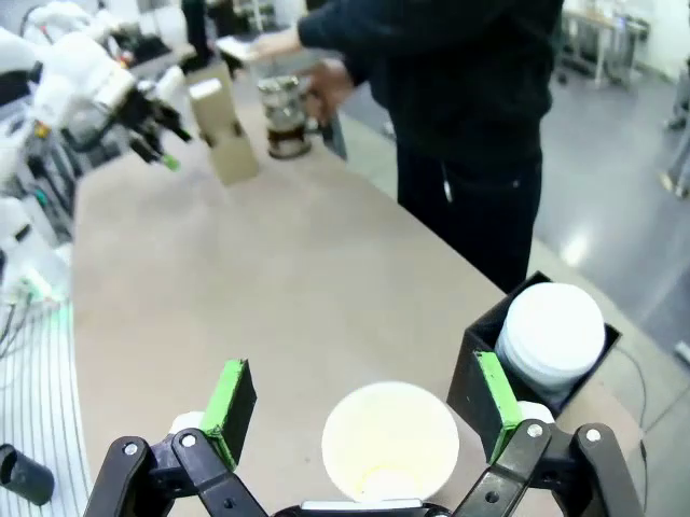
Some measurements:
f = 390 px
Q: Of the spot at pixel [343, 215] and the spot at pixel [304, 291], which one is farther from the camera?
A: spot at pixel [343, 215]
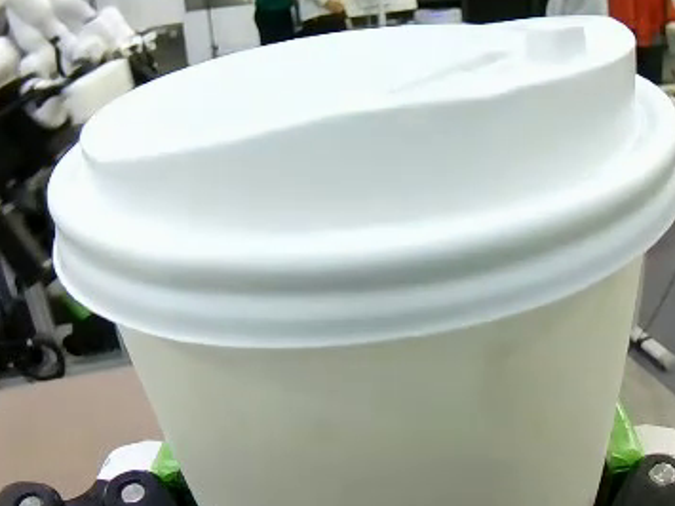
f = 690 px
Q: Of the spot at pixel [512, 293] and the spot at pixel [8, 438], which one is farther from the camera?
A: spot at pixel [8, 438]
